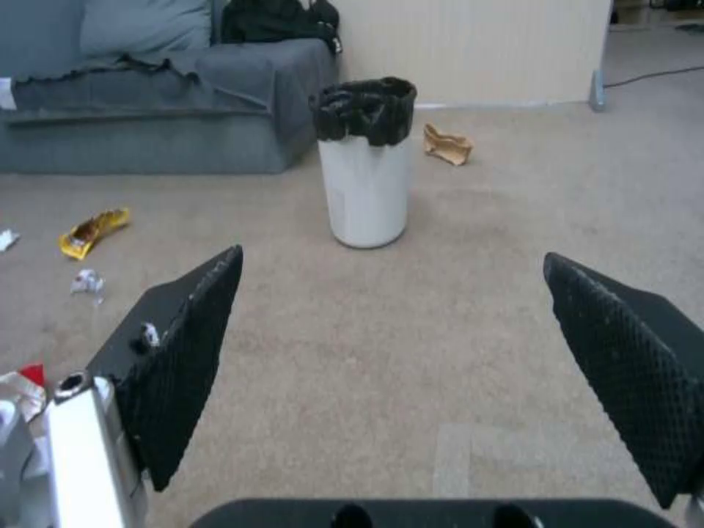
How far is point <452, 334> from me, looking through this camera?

637 millimeters

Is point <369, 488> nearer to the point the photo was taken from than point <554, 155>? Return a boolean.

True

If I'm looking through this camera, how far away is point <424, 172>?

1193 millimeters

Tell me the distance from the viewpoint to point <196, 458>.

499 millimeters

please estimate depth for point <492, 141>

1375 millimeters

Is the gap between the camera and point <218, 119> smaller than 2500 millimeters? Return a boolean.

True

